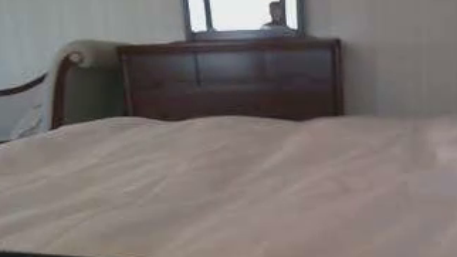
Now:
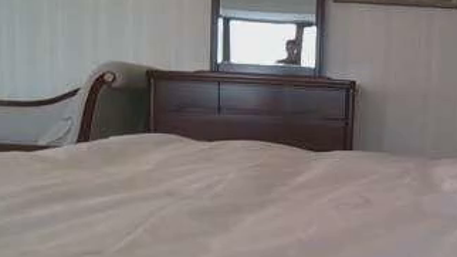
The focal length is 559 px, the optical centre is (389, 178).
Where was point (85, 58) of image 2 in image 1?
[53, 39]
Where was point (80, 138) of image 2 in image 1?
[52, 126]
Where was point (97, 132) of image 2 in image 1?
[70, 119]
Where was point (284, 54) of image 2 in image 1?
[269, 17]
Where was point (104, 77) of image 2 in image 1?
[70, 58]
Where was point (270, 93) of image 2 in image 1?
[251, 59]
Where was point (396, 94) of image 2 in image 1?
[386, 48]
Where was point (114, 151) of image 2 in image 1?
[62, 145]
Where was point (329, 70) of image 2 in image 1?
[312, 29]
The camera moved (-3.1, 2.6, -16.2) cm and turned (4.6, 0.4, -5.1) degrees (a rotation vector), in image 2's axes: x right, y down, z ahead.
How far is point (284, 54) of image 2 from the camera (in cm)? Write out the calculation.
Match in image 1: (269, 17)
Lens distortion: small
Corrected for the turn = (269, 17) rotated by (-4.6, -0.4, 5.1) degrees = (280, 54)
Disparity in x = 280 − 284 = -4 px, too small to triangulate
Depth ≈ 352.3 cm
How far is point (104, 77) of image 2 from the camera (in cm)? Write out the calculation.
Match in image 1: (70, 58)
Lens distortion: small
Corrected for the turn = (70, 58) rotated by (-4.6, -0.4, 5.1) degrees = (80, 76)
Disparity in x = 80 − 104 = -24 px
Pixels from centre = 80 − 389 = -309 px
Depth = (focal length × move right − pixels from centre × move ahead) ÷ disparity = (559 × (-3.1) − (-309) × (-16.2)) ÷ (-24) = (-1732.9 − 5005.8) ÷ (-24) = -6738.7 ÷ (-24) = 280.8 cm
